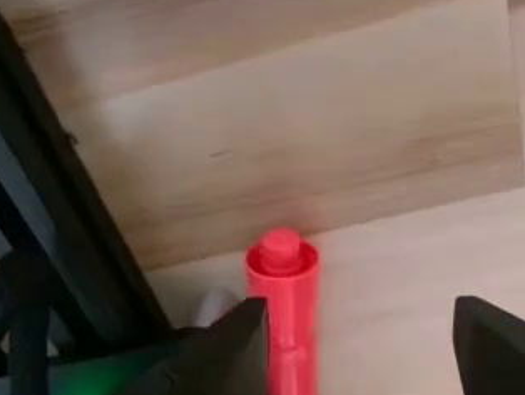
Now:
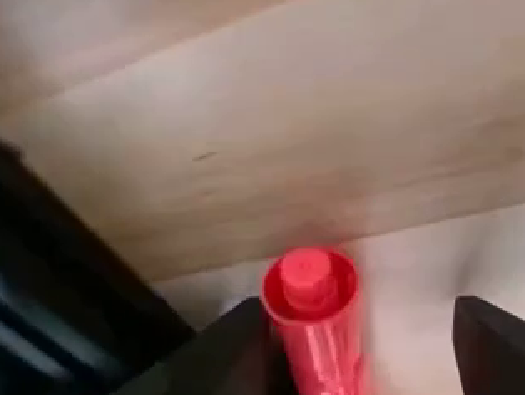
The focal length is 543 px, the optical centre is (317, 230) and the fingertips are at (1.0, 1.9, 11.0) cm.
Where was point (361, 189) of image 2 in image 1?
[323, 187]
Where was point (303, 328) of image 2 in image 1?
[276, 284]
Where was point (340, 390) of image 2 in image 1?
[296, 361]
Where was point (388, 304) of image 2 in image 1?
[334, 296]
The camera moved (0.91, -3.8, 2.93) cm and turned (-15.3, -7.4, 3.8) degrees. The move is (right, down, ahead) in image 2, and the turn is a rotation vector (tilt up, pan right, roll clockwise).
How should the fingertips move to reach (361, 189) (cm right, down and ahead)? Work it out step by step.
Match in image 1: (323, 187)
Lens distortion: small
Without the rotation = (323, 187) rotated by (15.3, 7.4, -3.8) degrees = (388, 30)
Parallax in y = 30 - 189 = -159 px
Pixels from centre = 30 - 230 = -200 px
Depth = (focal length * move down - pixels from centre * move ahead) / parallax = (543 * (-3.8) - (-200) * 2.93) / (-159) = (-2063.4 - (-586)) / (-159) = -1477.4 / (-159) = 9.3 cm
Right of the camera = (x - centre x) * depth / focal length = (361 - 317) * 9.3 / 543 = 0.8 cm
Down from the camera = (y - centre y) * depth / focal length = (189 - 230) * 9.3 / 543 = -0.7 cm
Offset = (right, down, depth) - fingertips = (0.8, -0.7, 9.3) - (1.0, 1.9, 11.0) = (-0.2, -2.6, -1.7) cm
If I closed now, would that point be between the fingertips? no
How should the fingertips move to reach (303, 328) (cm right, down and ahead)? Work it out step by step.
Match in image 1: (276, 284)
Lens distortion: small
Without the rotation = (276, 284) rotated by (15.3, 7.4, -3.8) degrees = (345, 138)
Parallax in y = 138 - 328 = -190 px
Pixels from centre = 138 - 230 = -92 px
Depth = (focal length * move down - pixels from centre * move ahead) / parallax = (543 * (-3.8) - (-92) * 2.93) / (-190) = (-2063.4 - (-269.56)) / (-190) = -1793.84 / (-190) = 9.4 cm
Right of the camera = (x - centre x) * depth / focal length = (303 - 317) * 9.4 / 543 = -0.2 cm
Down from the camera = (y - centre y) * depth / focal length = (328 - 230) * 9.4 / 543 = 1.7 cm
Offset = (right, down, depth) - fingertips = (-0.2, 1.7, 9.4) - (1.0, 1.9, 11.0) = (-1.2, -0.2, -1.6) cm
If I closed now, would that point be between the fingertips? yes
